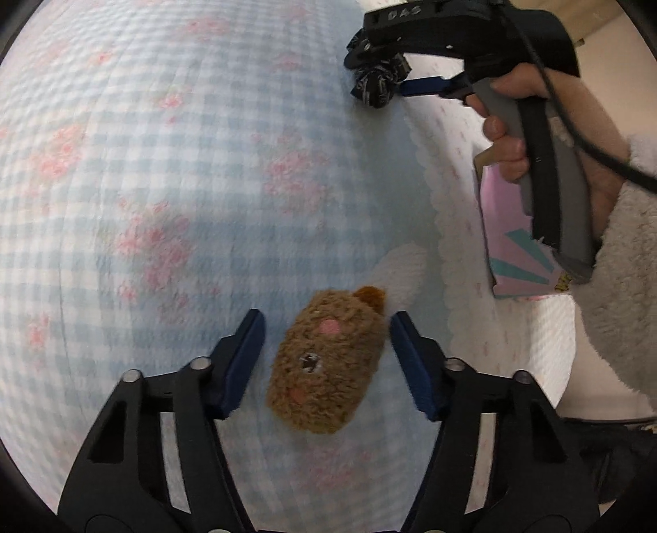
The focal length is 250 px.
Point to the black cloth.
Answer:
(376, 84)

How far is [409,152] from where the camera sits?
0.483 ft

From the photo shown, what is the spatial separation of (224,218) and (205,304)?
0.033 metres

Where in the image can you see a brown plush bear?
(327, 363)

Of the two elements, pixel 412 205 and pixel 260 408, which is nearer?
pixel 260 408

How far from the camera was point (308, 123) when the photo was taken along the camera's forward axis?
116mm

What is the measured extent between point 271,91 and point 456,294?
157 mm

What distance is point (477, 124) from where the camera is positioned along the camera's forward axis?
231mm

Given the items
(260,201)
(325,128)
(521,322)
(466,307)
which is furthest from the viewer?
(521,322)

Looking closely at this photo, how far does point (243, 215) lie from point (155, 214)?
0.036 metres

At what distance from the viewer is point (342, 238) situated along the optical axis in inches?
4.33

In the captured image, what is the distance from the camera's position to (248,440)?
0.075 meters

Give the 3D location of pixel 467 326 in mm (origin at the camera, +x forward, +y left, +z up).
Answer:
(138, -87, -42)

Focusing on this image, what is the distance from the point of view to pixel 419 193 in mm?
141

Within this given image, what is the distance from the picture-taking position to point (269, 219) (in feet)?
0.320

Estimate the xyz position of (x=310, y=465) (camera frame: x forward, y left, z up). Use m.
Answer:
(0.082, 0.008, -0.088)

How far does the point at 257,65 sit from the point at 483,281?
0.204 meters

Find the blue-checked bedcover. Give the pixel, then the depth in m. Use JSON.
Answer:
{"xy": [173, 172], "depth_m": 0.085}

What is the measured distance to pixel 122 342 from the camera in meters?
0.065
